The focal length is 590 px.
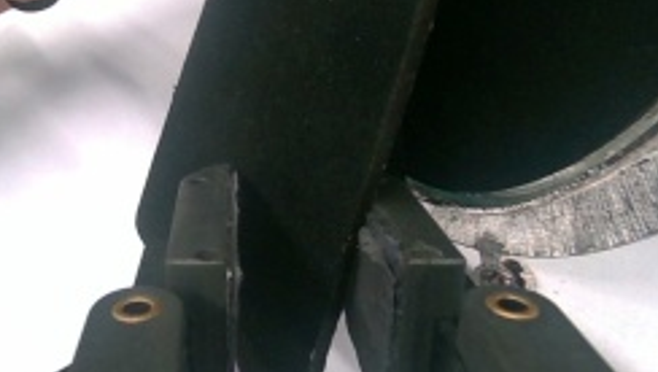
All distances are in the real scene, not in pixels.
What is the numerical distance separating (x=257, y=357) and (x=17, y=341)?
10.8cm

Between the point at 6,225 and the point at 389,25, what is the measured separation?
0.559 feet

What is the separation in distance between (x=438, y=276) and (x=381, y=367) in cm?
1.5

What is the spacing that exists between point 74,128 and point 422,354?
185 mm

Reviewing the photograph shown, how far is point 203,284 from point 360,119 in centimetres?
3.3

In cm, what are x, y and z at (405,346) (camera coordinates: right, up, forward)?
(0.9, -2.0, 7.5)

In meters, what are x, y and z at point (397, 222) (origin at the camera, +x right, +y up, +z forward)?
(0.009, -0.005, 0.082)

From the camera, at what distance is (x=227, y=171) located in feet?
0.329

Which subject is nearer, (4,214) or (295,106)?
(295,106)

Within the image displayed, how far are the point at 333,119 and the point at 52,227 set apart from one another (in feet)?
0.459

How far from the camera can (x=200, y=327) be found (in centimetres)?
7.3

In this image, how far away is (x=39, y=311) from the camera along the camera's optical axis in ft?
0.556

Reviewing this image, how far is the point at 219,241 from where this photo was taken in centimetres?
7.6

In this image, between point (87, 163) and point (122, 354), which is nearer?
point (122, 354)

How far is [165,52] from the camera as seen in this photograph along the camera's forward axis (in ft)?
0.755

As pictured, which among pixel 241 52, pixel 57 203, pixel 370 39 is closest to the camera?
pixel 370 39

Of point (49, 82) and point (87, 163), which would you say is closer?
point (87, 163)

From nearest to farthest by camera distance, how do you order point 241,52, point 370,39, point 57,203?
1. point 370,39
2. point 241,52
3. point 57,203

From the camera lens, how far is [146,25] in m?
0.246

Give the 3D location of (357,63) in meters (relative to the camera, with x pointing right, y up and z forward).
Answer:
(0.004, 0.018, 0.087)

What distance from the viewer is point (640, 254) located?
139 mm

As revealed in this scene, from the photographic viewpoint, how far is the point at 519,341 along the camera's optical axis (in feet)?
0.216

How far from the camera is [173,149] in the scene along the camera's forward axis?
129mm
